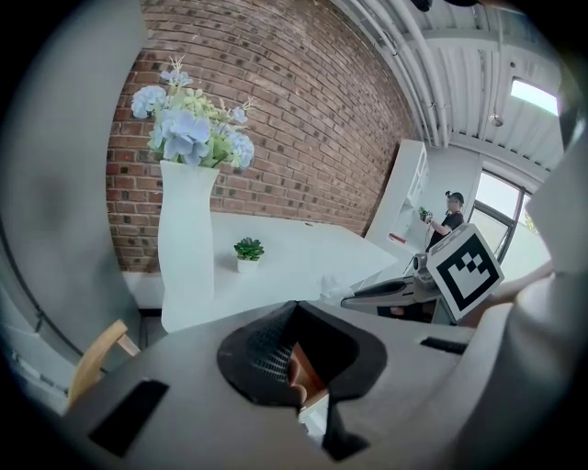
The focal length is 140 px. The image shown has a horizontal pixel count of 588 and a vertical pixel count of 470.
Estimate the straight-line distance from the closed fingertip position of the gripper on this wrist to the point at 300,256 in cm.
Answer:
41.0

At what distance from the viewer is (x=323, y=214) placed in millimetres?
1121

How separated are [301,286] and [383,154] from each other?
1.607 meters

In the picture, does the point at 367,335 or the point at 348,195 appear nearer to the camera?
the point at 367,335

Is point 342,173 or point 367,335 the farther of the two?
point 342,173

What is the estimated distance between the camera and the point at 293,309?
9.8 centimetres

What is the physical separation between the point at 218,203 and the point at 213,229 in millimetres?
222

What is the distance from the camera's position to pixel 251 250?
32.1 centimetres

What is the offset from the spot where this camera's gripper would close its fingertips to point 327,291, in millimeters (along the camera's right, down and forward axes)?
(38, 29, 77)

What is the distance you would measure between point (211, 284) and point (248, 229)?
38.8cm

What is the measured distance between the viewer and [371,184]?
1.319 metres

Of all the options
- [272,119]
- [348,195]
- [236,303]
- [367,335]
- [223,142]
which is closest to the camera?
[367,335]

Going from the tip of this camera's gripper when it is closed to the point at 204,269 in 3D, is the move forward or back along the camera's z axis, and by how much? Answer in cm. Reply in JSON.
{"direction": "forward", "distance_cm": 8.8}

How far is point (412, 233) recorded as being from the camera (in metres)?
1.751

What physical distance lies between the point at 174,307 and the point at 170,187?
20.4 cm

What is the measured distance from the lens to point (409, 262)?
118.2 cm

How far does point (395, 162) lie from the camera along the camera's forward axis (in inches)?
51.14

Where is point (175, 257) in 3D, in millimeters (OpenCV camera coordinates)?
(-166, 33, 157)

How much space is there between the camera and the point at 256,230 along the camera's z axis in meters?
0.613

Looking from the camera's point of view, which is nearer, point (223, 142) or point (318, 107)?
point (223, 142)

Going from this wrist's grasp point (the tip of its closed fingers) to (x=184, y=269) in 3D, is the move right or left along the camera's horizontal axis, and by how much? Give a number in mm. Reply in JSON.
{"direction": "left", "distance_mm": 171}

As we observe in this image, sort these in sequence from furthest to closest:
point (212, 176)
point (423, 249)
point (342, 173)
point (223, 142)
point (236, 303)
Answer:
1. point (423, 249)
2. point (342, 173)
3. point (236, 303)
4. point (212, 176)
5. point (223, 142)

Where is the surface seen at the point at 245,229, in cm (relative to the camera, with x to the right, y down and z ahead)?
(-21.4, -1.7, 58.3)

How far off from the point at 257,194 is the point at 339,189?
680 mm

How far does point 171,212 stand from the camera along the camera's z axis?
138 millimetres

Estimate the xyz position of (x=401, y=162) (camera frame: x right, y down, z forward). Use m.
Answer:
(1.198, -0.806, 1.251)

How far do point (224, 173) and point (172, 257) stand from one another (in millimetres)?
588
